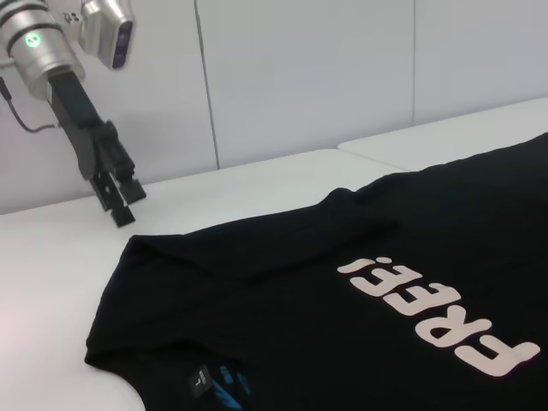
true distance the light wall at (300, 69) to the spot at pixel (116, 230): 42.4cm
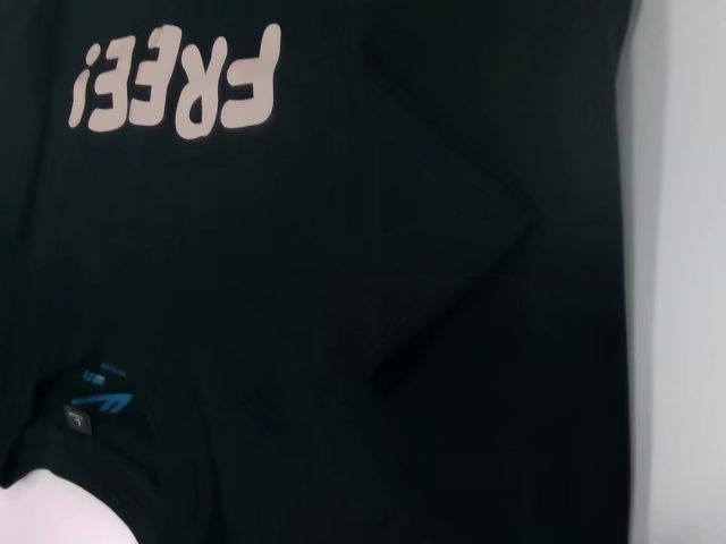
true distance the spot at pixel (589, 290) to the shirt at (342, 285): 9.6cm
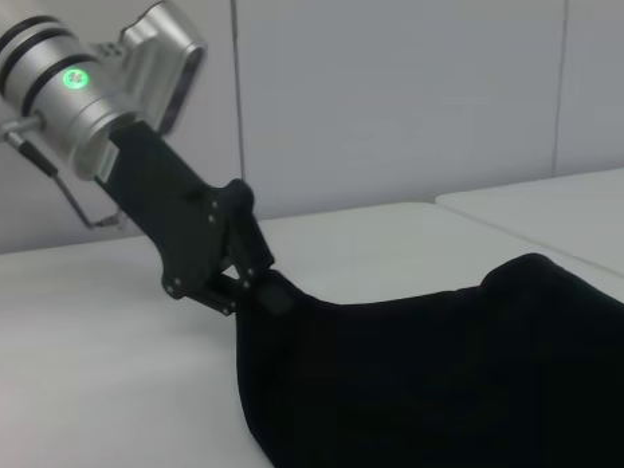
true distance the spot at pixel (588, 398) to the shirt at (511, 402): 4.1cm
